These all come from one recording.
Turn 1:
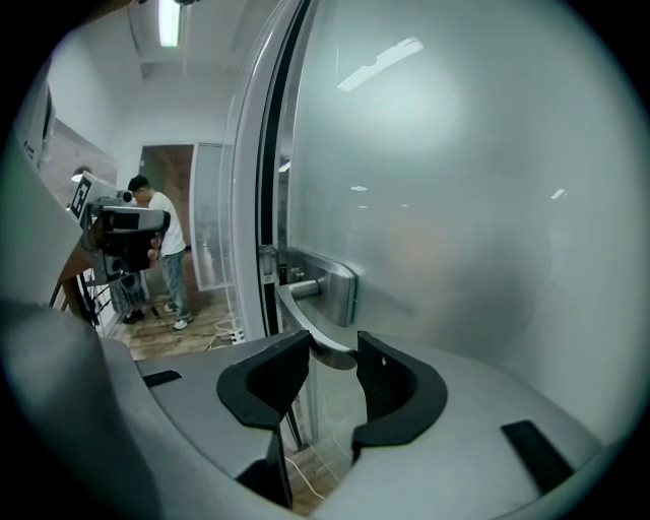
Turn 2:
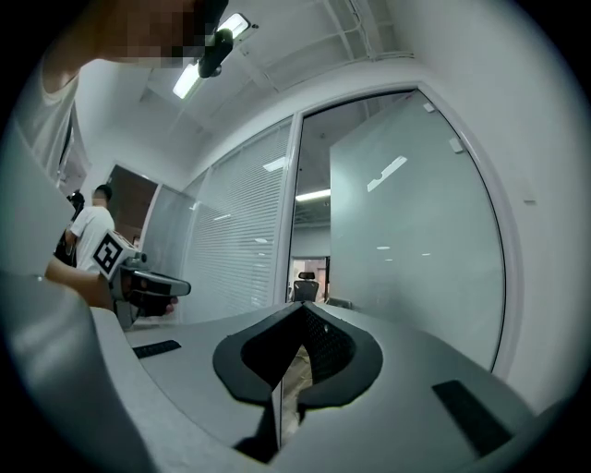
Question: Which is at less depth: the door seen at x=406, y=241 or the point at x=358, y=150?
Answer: the door seen at x=406, y=241

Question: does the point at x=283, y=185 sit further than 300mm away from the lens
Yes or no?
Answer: yes

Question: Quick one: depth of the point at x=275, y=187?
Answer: approximately 588mm

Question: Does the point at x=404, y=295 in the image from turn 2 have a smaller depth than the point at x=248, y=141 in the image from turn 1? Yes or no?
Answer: no

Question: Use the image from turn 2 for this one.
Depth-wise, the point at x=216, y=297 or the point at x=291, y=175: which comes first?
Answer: the point at x=291, y=175

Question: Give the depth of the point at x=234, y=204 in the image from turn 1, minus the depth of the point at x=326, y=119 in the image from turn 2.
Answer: -375mm

